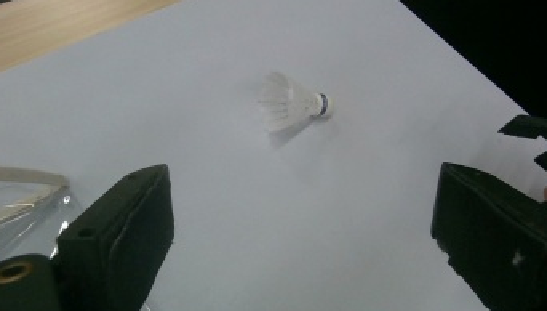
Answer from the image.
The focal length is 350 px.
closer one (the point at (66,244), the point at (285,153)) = point at (66,244)
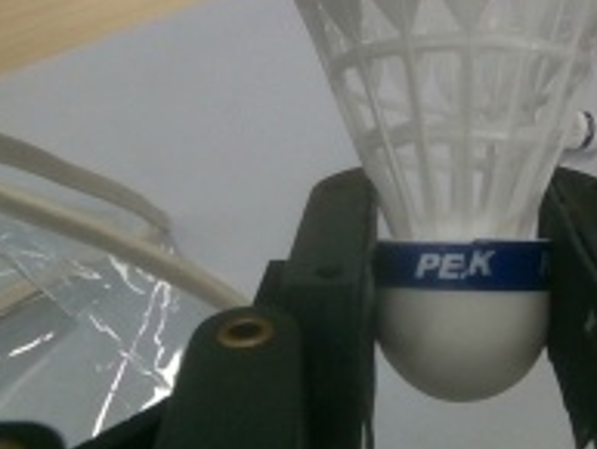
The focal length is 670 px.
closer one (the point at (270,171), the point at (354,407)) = point at (354,407)
